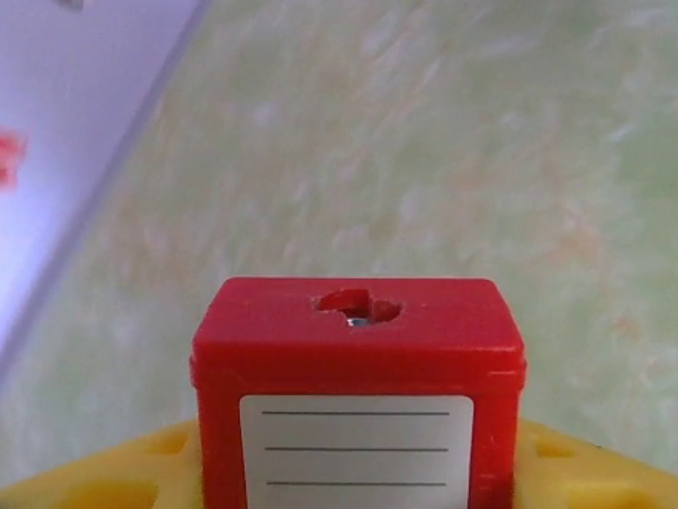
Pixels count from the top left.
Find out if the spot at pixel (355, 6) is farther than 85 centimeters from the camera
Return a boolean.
False
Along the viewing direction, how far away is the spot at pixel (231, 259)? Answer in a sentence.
The spot at pixel (231, 259) is at a depth of 40.6 centimeters.
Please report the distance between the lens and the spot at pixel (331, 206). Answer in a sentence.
Looking through the camera, the spot at pixel (331, 206) is about 38.7 centimeters away.
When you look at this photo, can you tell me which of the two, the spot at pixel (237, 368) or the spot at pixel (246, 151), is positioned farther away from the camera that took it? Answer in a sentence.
Measured from the camera, the farther of the spot at pixel (237, 368) and the spot at pixel (246, 151) is the spot at pixel (246, 151).
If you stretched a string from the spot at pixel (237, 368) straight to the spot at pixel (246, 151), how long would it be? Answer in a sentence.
The straight-line distance between the spot at pixel (237, 368) and the spot at pixel (246, 151) is 38.5 centimeters.
